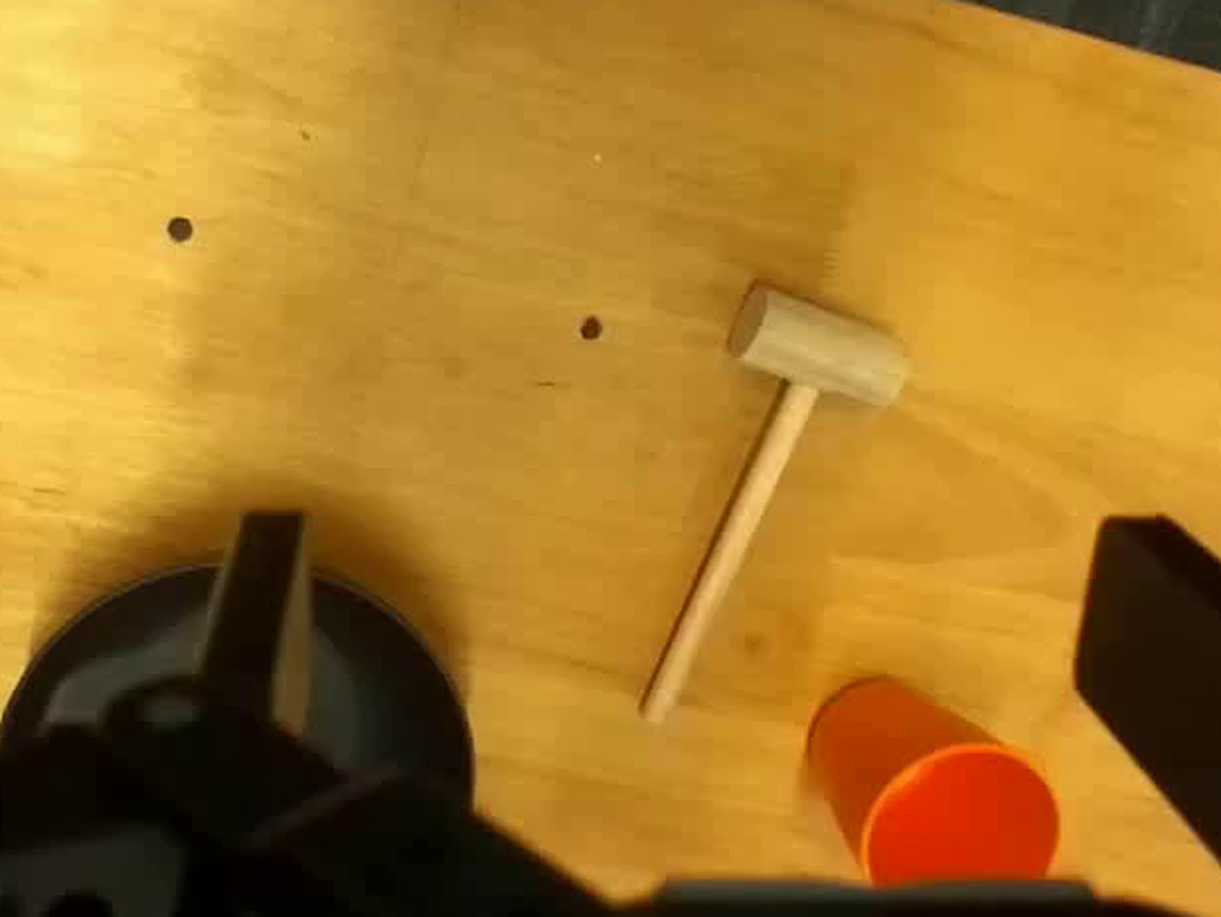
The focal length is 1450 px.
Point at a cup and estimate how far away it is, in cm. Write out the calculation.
Location: (886, 763)
Edge pixels: (815, 783), (1041, 774)
Span in the image = √((1041 - 815)² + (783 - 774)²) = 226 px
True span ≈ 8.4 cm
Depth = focal length × true span / span in the image = 1450 × 8.4 / 226 = 53.9 cm
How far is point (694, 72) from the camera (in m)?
0.54
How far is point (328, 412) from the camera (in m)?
0.55
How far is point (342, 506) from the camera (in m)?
0.56
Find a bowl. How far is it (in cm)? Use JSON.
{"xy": [394, 684], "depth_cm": 56.8}
